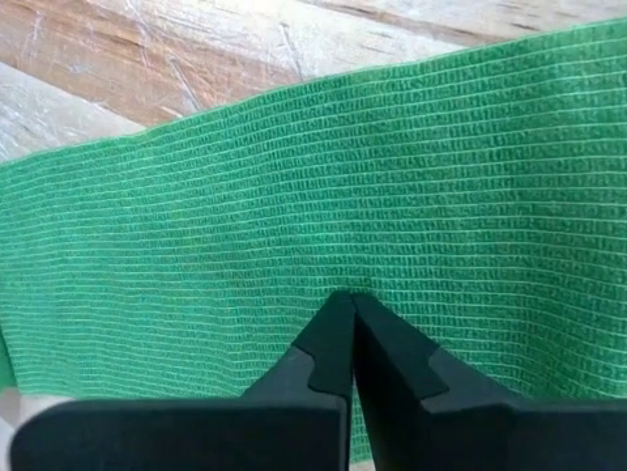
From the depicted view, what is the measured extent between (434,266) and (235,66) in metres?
0.066

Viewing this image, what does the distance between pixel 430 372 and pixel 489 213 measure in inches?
1.44

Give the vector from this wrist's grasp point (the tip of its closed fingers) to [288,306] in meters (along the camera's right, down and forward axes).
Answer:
(-0.018, -0.001, 0.002)

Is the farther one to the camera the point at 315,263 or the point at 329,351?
the point at 315,263

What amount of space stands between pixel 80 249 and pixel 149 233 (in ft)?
0.111

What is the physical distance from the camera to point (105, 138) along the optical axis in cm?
12.6

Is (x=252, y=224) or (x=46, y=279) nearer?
(x=252, y=224)

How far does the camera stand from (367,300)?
99 millimetres

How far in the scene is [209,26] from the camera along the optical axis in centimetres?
10.2

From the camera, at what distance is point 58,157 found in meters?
0.136

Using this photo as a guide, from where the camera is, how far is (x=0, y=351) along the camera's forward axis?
18.0 centimetres

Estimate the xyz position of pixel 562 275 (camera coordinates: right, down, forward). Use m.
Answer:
(0.047, 0.008, 0.080)

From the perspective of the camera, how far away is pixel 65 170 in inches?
5.33

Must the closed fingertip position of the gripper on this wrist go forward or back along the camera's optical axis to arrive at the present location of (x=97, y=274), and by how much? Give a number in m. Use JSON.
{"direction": "forward", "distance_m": 0.034}

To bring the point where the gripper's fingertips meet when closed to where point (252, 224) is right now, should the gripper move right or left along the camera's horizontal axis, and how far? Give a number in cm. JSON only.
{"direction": "left", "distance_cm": 2.6}

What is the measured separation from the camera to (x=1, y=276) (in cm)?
16.6

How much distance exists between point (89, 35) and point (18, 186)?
0.206 feet

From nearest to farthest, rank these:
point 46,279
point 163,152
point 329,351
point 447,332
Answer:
1. point 329,351
2. point 447,332
3. point 163,152
4. point 46,279

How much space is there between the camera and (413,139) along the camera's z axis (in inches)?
3.39

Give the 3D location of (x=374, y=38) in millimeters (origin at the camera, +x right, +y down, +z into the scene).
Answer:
(13, -40, 87)

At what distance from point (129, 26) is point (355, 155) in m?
0.073

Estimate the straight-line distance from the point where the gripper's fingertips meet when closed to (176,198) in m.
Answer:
0.058

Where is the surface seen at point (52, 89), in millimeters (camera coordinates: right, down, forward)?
(-83, -46, 133)

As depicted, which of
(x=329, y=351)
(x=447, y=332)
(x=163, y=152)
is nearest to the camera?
(x=329, y=351)

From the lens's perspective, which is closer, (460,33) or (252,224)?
(460,33)

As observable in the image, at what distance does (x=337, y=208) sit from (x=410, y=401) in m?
0.047

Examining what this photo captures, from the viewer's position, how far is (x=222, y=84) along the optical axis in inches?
4.11
